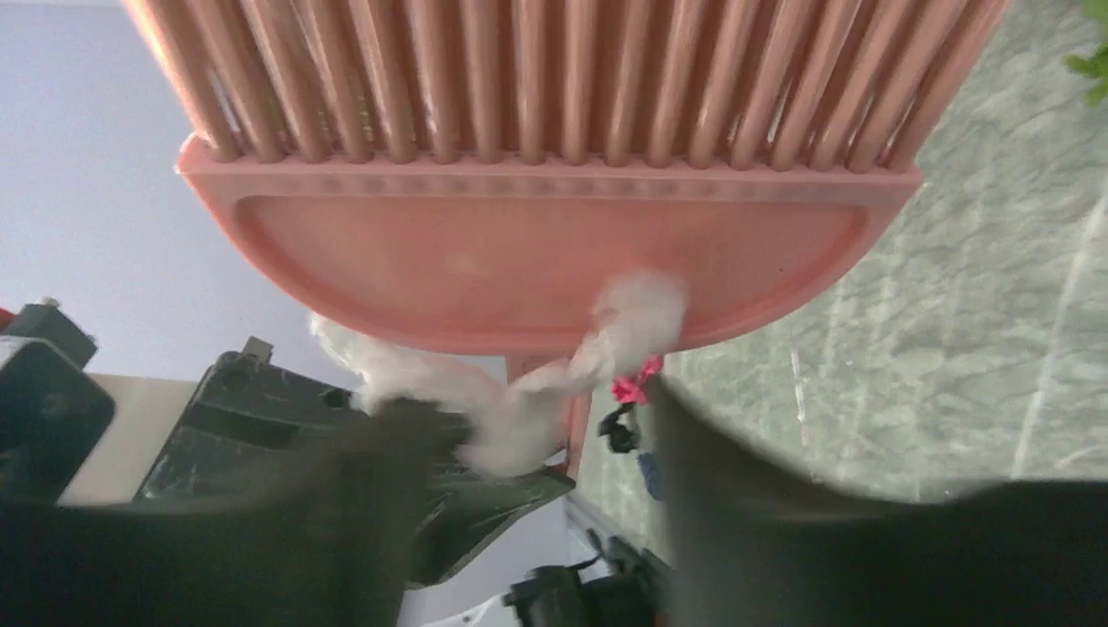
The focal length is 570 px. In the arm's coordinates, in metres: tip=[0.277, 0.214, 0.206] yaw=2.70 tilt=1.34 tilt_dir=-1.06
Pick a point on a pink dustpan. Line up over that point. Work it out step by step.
Pink dustpan: pixel (463, 156)
Spot straight below the gripper: (1075, 322)
Offset right in the image ~ 0.042 m (as if seen from straight overhead; perspective puts the point's pixel left of the landing spot)
Offset up in the image ~ 0.057 m
Image right, in the arm's axes = (cos(yaw), sin(yaw)) = (cos(2.70), sin(2.70)) = (-0.904, 0.427)
Image up, in the arm's axes = (-sin(yaw), cos(yaw)) = (-0.427, -0.904)
Move = offset right * image right + offset up * image up = 0.042 * (-0.904, 0.427) + 0.057 * (-0.427, -0.904) = (-0.062, -0.034) m
New position = tip + move = (0.277, 0.214) + (-0.062, -0.034) = (0.215, 0.180) m
Distance to move = sqrt((-0.062)**2 + (-0.034)**2) = 0.071 m
Lined up before the move (within 0.02 m)? 0.071 >= 0.02, so no
